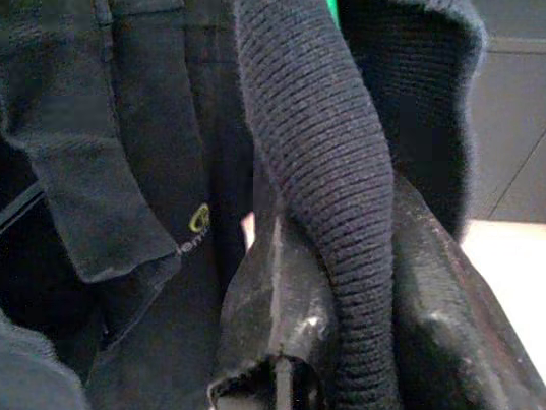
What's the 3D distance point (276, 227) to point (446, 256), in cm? Around 2.6 cm.
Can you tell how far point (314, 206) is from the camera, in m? About 0.059 m from the camera.
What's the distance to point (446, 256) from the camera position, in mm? 61 mm, roughly.
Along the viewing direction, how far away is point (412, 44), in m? I'd say 0.074 m.
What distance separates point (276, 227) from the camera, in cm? Point (276, 227) sits about 6.4 cm away.
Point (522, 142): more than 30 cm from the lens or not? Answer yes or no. Yes
